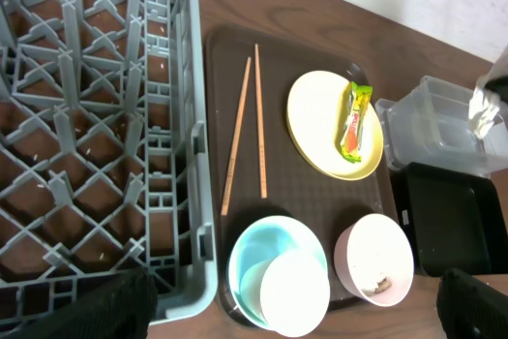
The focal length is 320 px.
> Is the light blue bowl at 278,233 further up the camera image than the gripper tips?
yes
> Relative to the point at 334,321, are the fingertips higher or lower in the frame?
higher
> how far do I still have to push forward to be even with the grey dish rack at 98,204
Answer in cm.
19.3 centimetres
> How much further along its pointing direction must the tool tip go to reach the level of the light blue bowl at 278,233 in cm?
23.5 centimetres
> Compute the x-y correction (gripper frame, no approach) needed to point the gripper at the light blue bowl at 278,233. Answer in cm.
left 1.7 centimetres; down 15.6 centimetres
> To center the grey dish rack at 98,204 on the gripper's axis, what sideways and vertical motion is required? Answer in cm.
left 19.3 centimetres; down 9.1 centimetres
